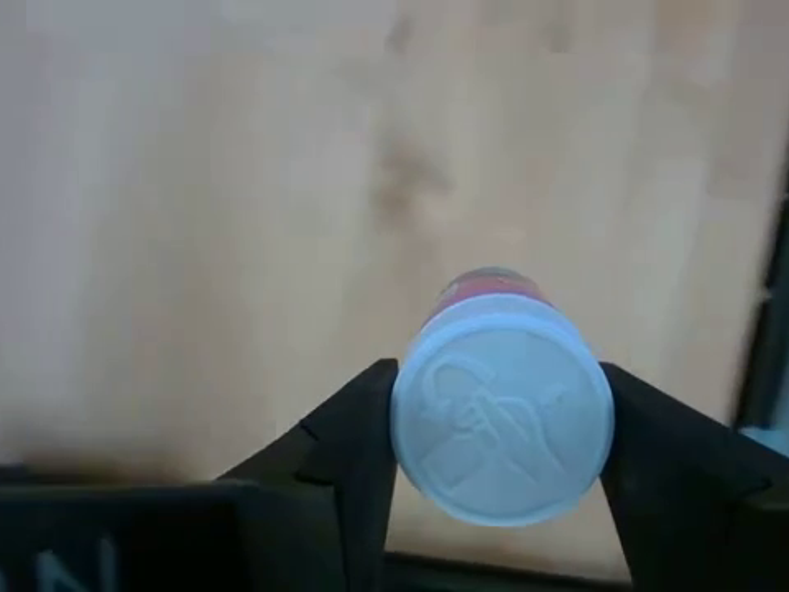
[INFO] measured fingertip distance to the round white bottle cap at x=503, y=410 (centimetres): 2
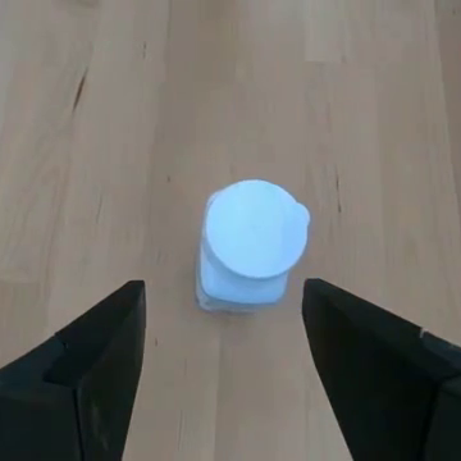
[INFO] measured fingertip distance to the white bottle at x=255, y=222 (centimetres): 5
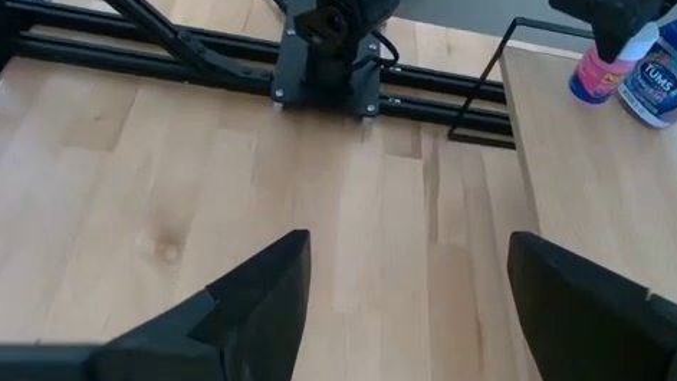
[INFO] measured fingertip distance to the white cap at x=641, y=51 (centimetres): 34
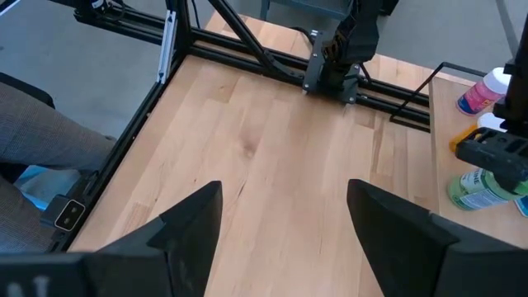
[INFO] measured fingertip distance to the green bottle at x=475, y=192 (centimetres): 35
